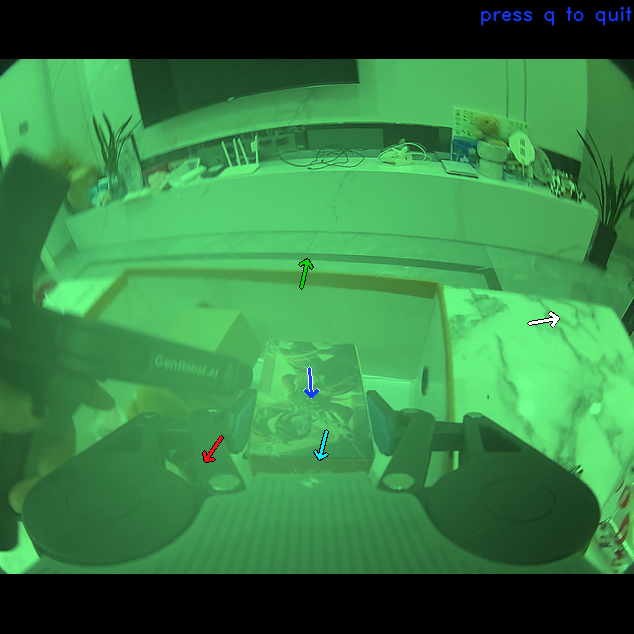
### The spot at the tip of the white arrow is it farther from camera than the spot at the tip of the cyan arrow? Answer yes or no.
Yes.

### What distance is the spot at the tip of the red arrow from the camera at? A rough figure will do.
Approx. 65 millimeters.

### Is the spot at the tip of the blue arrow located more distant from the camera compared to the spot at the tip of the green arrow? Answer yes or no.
No.

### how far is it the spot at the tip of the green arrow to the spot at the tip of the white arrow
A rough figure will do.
Approx. 1071 millimeters.

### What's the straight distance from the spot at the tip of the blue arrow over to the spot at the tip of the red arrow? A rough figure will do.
Approx. 67 millimeters.

